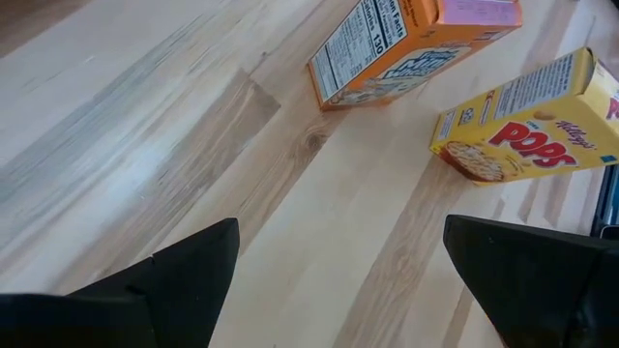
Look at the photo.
Operator: Is the box located at (x=400, y=39) on the gripper's line, within 4.2 cm? Reply YES or NO.
Robot: NO
Operator: What is the depth gap between the gripper fingertips and the box located at (x=400, y=39), along the approach direction only, in centimeters? No need to be exact. Reply in plain English.
Robot: 9 cm forward.
